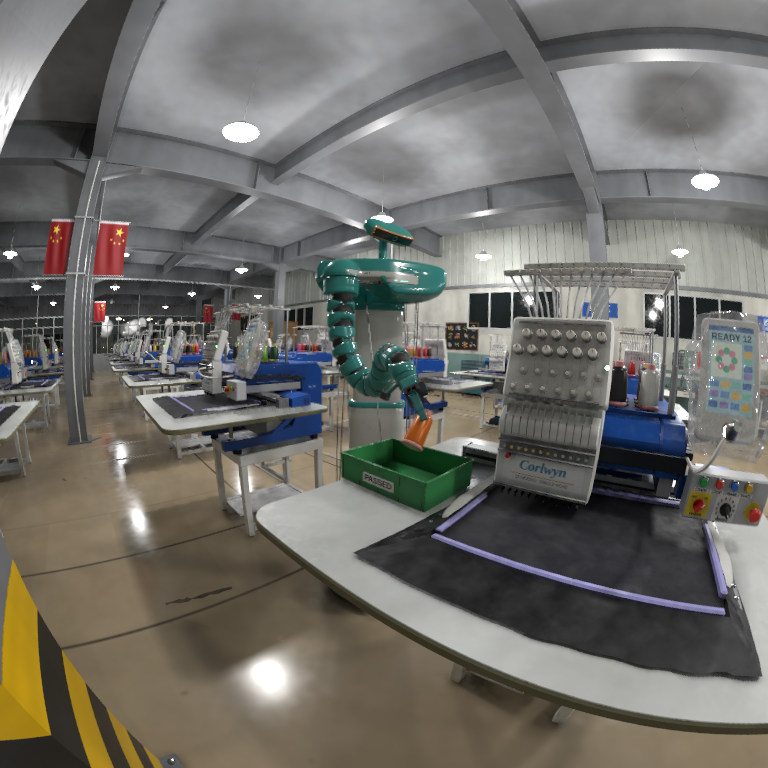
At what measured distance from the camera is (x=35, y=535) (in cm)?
128.4

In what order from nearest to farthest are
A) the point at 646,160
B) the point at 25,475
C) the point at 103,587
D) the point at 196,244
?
the point at 103,587 → the point at 25,475 → the point at 646,160 → the point at 196,244

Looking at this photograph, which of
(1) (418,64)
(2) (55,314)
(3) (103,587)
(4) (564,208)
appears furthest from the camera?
(2) (55,314)

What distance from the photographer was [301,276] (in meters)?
13.997

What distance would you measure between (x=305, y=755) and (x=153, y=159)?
252.66 inches

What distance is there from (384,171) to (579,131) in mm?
3579

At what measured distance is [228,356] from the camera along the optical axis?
18.952ft

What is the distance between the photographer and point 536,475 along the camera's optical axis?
708 mm

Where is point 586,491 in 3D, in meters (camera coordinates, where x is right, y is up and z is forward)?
(0.450, -0.239, 0.627)

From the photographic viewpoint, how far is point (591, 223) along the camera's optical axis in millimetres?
4508

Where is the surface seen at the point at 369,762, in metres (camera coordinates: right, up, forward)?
(-0.048, -1.243, 0.591)

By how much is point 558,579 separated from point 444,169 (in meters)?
6.499

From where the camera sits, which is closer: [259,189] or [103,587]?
[103,587]

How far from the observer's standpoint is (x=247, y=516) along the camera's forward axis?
1.979 metres

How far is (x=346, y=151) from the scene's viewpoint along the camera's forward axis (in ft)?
15.539

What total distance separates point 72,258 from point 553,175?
7.818 m

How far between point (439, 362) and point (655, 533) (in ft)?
9.814

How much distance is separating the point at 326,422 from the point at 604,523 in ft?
16.762

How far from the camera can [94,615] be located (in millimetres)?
938

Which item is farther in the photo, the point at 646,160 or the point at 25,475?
the point at 646,160

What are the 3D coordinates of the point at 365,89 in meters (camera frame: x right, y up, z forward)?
(-0.235, 3.743, 3.111)

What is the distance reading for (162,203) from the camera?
5.854m

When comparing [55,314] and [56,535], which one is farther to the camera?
[55,314]
